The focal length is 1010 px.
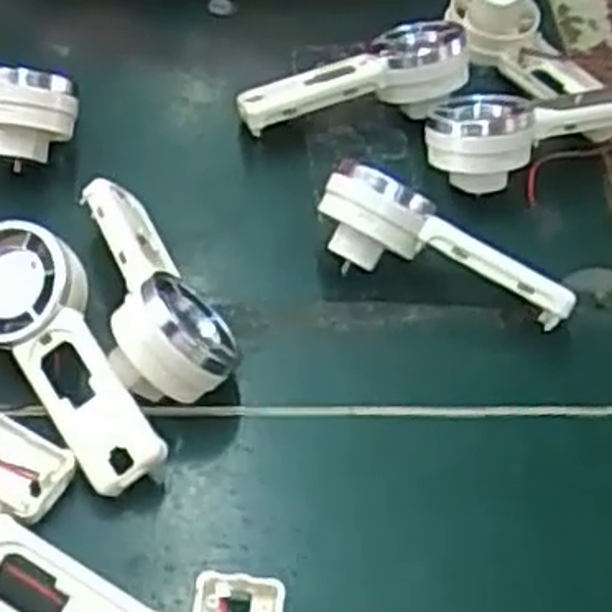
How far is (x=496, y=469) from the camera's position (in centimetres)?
31.9

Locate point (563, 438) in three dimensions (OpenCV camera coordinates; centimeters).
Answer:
(8.3, 4.3, 32.9)

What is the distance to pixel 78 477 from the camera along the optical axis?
0.990 ft

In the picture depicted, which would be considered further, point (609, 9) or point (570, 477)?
point (609, 9)

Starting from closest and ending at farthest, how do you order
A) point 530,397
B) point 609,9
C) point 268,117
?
1. point 530,397
2. point 268,117
3. point 609,9

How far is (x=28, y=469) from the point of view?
30.3 cm

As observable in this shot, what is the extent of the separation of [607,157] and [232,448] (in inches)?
7.92

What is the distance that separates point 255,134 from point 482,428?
151 mm

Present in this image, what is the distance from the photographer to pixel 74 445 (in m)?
0.298

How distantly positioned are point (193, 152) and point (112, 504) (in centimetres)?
16.1

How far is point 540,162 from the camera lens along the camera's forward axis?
0.396 metres

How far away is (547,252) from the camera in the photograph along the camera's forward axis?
37.4 cm

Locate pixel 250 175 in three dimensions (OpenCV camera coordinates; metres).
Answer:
(-0.022, -0.052, 0.401)

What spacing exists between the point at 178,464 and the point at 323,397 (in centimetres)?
5.3

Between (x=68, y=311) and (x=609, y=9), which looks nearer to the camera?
(x=68, y=311)

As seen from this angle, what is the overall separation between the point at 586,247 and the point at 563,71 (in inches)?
3.64

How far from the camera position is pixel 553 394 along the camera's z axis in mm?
340

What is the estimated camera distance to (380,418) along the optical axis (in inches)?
13.04

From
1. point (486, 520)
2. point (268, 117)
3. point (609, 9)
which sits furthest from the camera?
point (609, 9)

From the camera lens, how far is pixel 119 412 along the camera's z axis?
0.982ft

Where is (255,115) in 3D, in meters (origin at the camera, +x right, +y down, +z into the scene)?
(-0.020, -0.074, 0.393)

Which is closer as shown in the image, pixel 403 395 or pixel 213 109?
pixel 403 395

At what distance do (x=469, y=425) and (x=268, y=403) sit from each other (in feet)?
0.217
